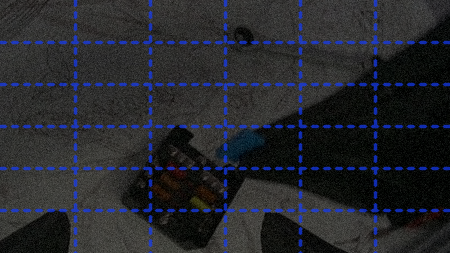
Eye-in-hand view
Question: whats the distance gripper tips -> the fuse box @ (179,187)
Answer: 24.4 cm

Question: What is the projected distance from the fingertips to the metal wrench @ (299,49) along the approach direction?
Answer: 36.3 cm

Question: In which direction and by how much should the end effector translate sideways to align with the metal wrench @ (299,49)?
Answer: right: 16.6 cm

